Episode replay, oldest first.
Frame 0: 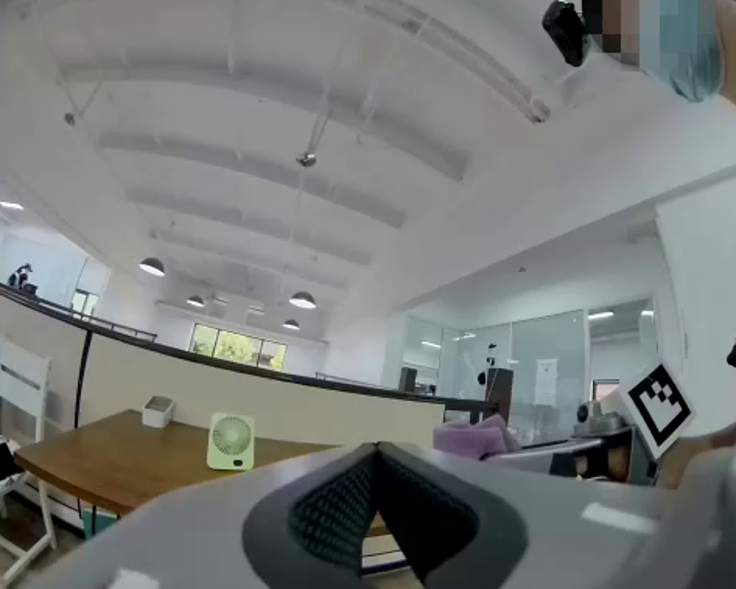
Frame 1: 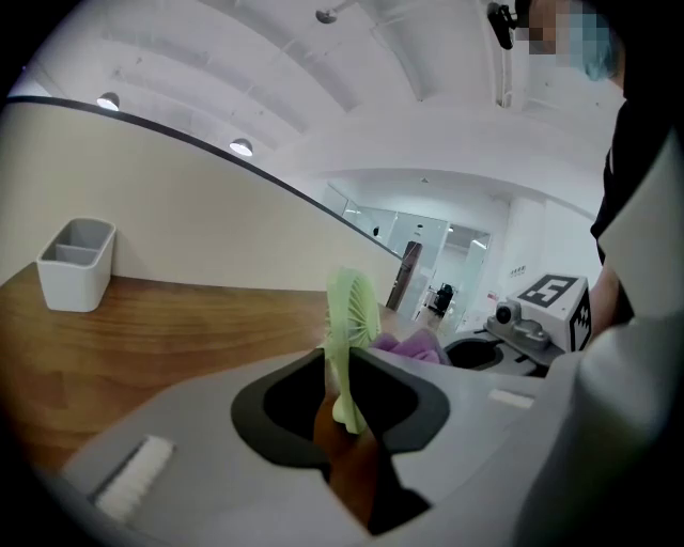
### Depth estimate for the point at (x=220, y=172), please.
24 cm

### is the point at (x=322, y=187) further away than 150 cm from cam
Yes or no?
yes

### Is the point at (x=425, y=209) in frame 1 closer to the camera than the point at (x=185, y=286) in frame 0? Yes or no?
yes

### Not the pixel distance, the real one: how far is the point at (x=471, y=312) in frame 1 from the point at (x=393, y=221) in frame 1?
274 cm

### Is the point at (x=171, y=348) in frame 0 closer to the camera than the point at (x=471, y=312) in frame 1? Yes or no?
yes

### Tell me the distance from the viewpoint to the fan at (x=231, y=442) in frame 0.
54 cm

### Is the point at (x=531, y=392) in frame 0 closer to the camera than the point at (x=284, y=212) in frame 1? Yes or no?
no

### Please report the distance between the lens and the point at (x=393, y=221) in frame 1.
391 cm

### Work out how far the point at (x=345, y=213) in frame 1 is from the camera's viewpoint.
442 cm

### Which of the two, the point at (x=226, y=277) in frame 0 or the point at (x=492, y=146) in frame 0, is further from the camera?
the point at (x=226, y=277) in frame 0

